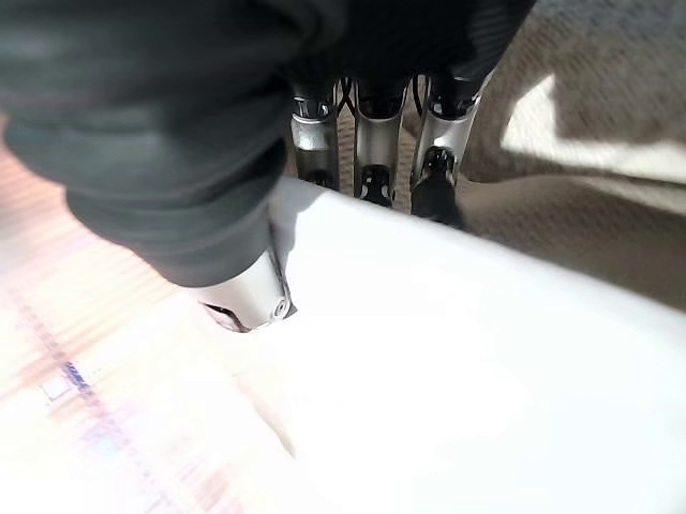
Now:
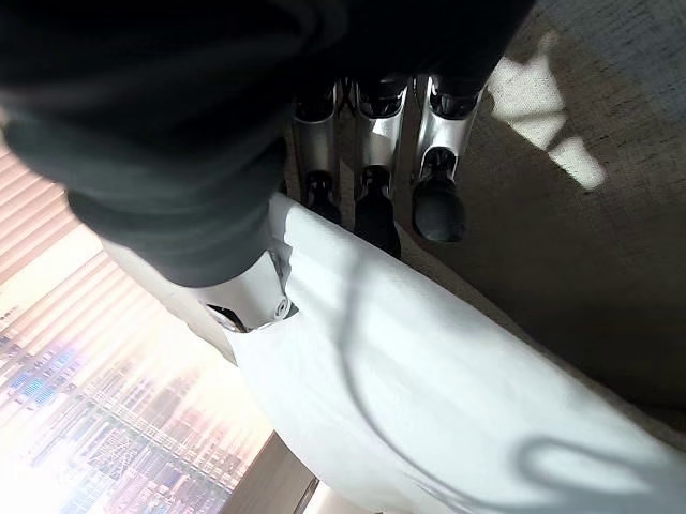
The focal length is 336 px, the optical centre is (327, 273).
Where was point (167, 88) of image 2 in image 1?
on the gripper
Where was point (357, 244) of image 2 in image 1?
moved
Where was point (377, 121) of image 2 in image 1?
moved
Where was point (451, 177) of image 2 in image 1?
on the gripper
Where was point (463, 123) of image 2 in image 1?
on the gripper
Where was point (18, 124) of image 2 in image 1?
on the gripper
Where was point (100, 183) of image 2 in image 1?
on the gripper
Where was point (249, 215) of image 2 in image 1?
on the gripper
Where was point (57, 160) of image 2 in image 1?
on the gripper
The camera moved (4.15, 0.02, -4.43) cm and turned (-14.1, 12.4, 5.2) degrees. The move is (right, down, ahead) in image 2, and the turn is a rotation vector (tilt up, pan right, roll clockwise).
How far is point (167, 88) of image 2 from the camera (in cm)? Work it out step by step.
Same point in image 1: it moves with the camera, so can't triangulate
Estimated depth: about 4.5 cm
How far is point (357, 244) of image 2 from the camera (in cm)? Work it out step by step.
Same point in image 1: it moved, so can't triangulate
Estimated depth: about 8.8 cm
